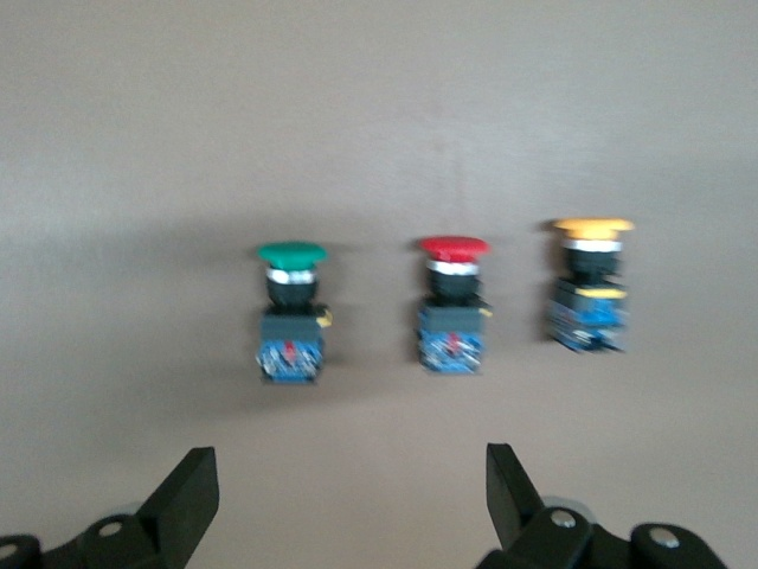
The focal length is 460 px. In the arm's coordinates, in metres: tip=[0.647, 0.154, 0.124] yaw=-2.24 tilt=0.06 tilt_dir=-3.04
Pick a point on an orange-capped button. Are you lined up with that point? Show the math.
Orange-capped button: at (590, 285)
Where the gripper would land: (354, 349)
Gap right in the picture ≈ 0.136 m
Gap up in the picture ≈ 0.043 m
Picture right, in the arm's axes = (cos(yaw), sin(yaw)) = (cos(-2.24), sin(-2.24)) = (-0.620, -0.784)
Picture up, in the arm's axes = (-sin(yaw), cos(yaw)) = (0.784, -0.620)
Move = gap right × picture right + gap up × picture up = 0.136 × (-0.620, -0.784) + 0.043 × (0.784, -0.620) = (-0.051, -0.133) m
New position = tip + move = (0.647, 0.154) + (-0.051, -0.133) = (0.596, 0.021) m
Distance to move = √((-0.051)² + (-0.133)²) = 0.142 m
Lined up (within 0.02 m)? 0.142 ≥ 0.02, so no
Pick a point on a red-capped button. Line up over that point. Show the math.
Red-capped button: at (453, 306)
Where the gripper would land: (354, 349)
Gap right in the picture ≈ 0.056 m
Gap up in the picture ≈ 0.032 m
Picture right, in the arm's axes = (cos(yaw), sin(yaw)) = (cos(-2.24), sin(-2.24)) = (-0.620, -0.784)
Picture up, in the arm's axes = (-sin(yaw), cos(yaw)) = (0.784, -0.620)
Move = gap right × picture right + gap up × picture up = 0.056 × (-0.620, -0.784) + 0.032 × (0.784, -0.620) = (-0.010, -0.064) m
New position = tip + move = (0.647, 0.154) + (-0.010, -0.064) = (0.637, 0.090) m
Distance to move = √((-0.010)² + (-0.064)²) = 0.065 m
Already lined up (within 0.02 m)? 0.065 ≥ 0.02, so no
